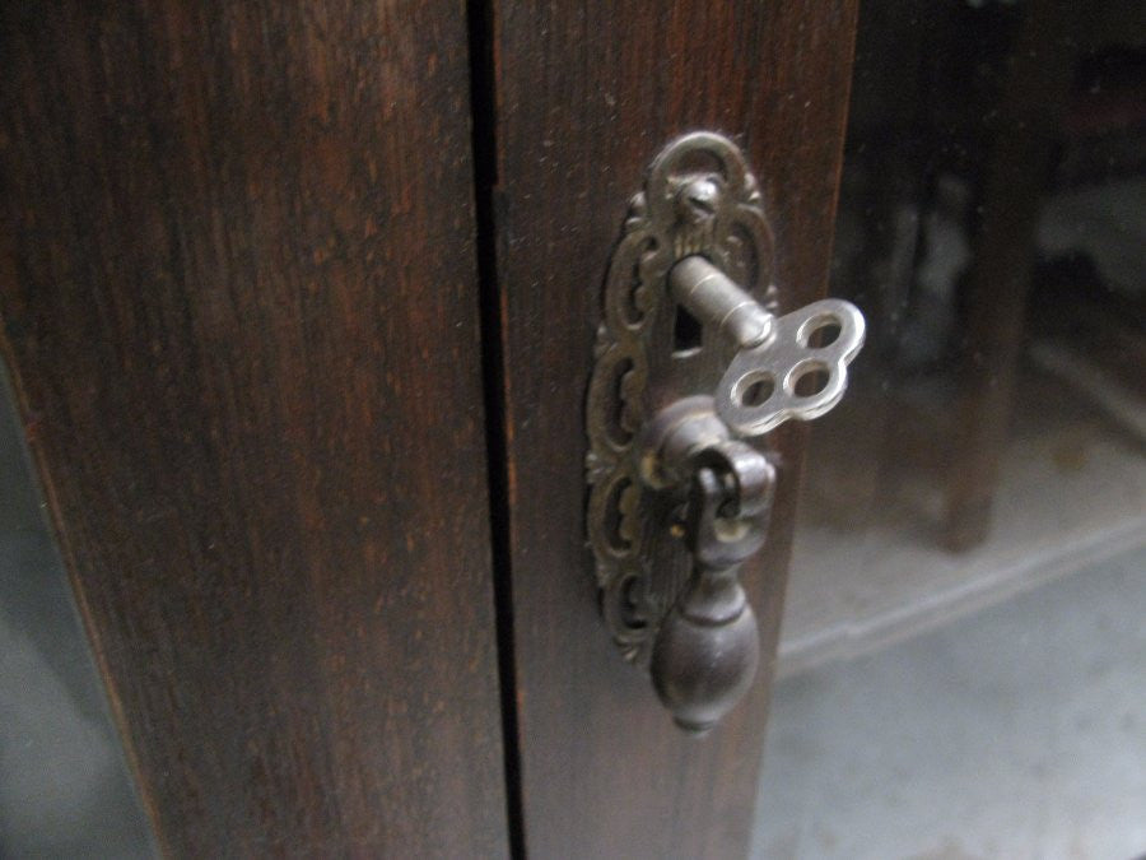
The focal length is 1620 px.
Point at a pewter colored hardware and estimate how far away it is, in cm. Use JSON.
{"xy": [698, 422], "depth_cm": 29.5}
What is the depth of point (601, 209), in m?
0.274
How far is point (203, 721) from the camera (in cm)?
27.6
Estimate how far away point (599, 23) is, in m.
0.260
